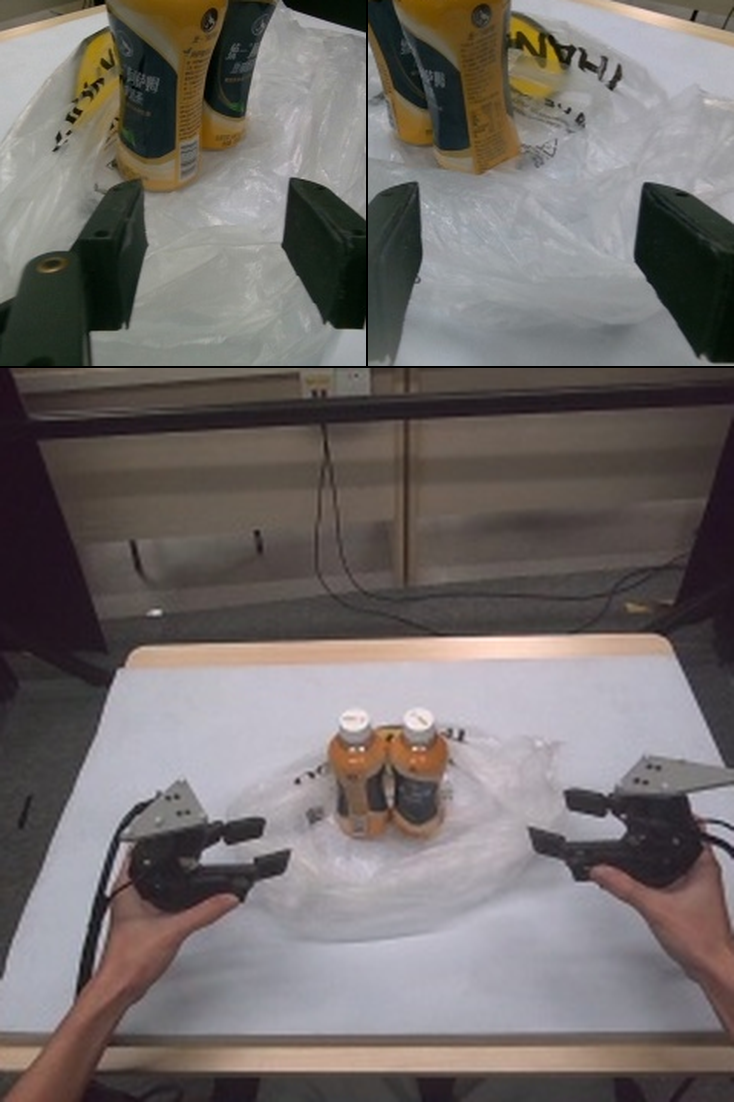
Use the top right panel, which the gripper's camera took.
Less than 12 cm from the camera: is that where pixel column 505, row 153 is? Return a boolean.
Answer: False
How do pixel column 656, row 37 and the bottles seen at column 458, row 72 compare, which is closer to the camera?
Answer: bottles seen at column 458, row 72
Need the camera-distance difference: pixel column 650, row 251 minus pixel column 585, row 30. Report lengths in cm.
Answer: -30.6
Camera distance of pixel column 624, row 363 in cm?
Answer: 17.5
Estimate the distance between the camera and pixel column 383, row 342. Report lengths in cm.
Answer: 6.7
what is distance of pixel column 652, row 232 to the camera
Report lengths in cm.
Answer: 9.8
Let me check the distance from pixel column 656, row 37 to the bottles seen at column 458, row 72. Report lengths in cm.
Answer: 27.0
